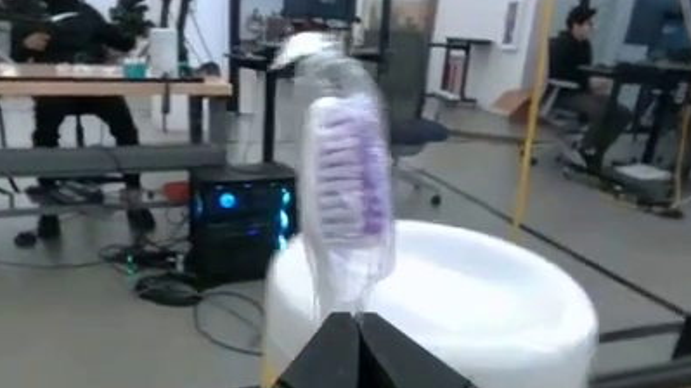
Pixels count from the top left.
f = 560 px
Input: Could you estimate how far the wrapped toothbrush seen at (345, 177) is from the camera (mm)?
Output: About 114mm from the camera.
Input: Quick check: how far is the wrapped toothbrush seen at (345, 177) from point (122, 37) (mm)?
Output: ~2644mm
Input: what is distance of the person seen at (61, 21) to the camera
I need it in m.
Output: About 2.457m from the camera.
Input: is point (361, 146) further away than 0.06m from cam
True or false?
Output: true
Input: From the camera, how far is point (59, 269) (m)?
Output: Depth: 2.408m.
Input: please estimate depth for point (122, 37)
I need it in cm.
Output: The camera is 246.3cm from point (122, 37).
